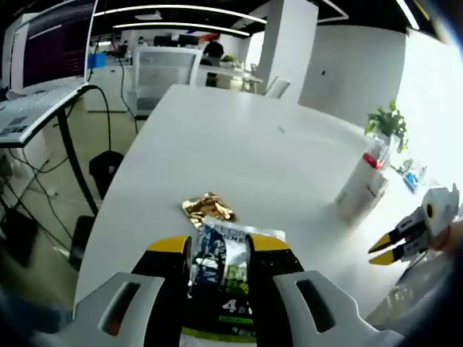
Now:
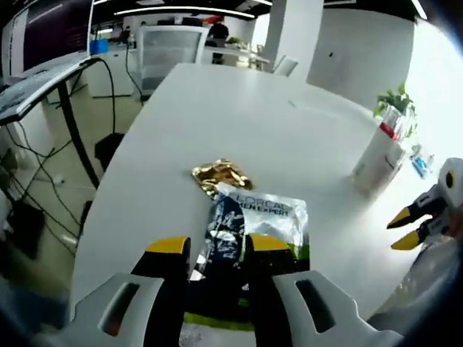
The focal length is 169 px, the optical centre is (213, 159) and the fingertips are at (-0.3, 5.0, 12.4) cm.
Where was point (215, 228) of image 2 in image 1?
[201, 256]
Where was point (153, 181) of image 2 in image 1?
[147, 213]
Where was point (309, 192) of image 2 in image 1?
[291, 221]
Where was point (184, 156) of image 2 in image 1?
[175, 189]
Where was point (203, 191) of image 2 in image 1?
[191, 223]
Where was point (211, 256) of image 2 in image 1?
[196, 280]
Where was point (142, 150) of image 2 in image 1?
[137, 180]
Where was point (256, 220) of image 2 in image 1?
[237, 249]
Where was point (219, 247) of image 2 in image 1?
[203, 273]
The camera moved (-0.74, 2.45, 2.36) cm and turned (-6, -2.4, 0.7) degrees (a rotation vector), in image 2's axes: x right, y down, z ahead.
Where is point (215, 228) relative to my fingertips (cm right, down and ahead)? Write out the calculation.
Same point in image 1: (201, 256)
Lens distortion: too large to triangulate
Depth ≈ 15.9 cm
Right of the camera ≈ 0.2 cm
Down from the camera ≈ 7.0 cm
From the fingertips = (right, down, depth) - fingertips = (0.2, 7.0, 15.9) - (-0.3, 5.0, 12.4) = (0.5, 2.0, 3.5) cm
Would the fingertips close on that exact spot? no
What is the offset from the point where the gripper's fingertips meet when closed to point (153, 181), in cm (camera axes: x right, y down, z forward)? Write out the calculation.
Same point in image 1: (147, 213)
Lens distortion: too large to triangulate
Depth ≈ 19.7 cm
Right of the camera ≈ -7.4 cm
Down from the camera ≈ 2.8 cm
From the fingertips = (right, down, depth) - fingertips = (-7.4, 2.8, 19.7) - (-0.3, 5.0, 12.4) = (-7.1, -2.2, 7.3) cm
Would the fingertips close on that exact spot? no
